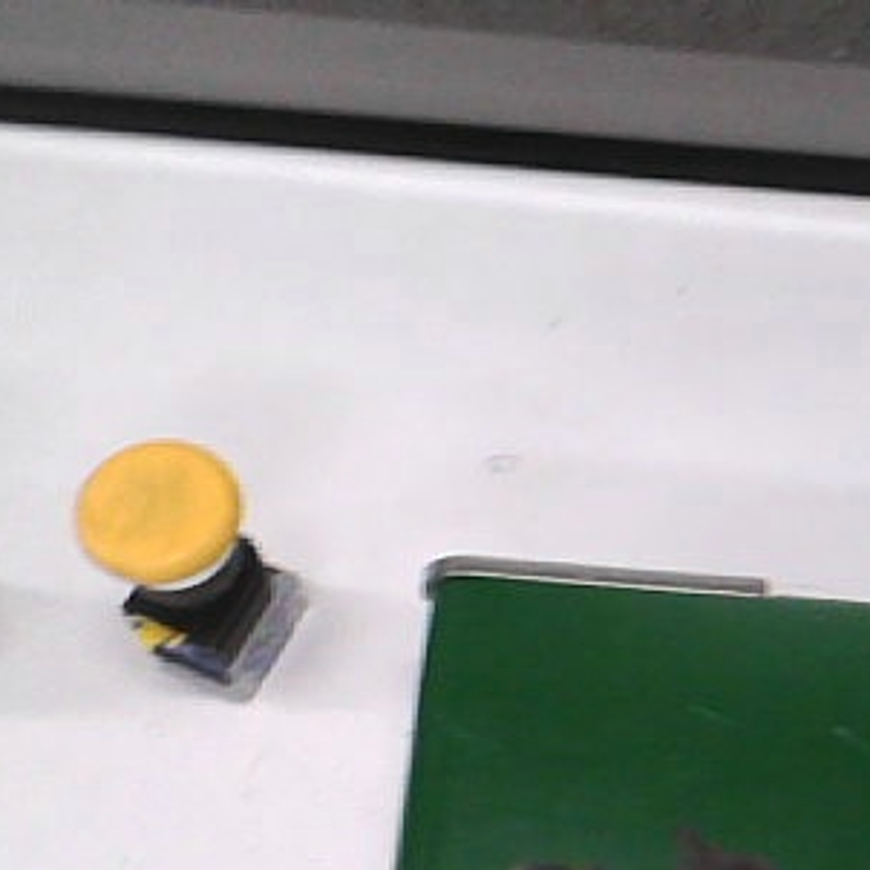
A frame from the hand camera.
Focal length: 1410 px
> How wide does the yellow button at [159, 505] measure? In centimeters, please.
3.8 cm.
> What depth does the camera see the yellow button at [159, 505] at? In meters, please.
0.333 m.
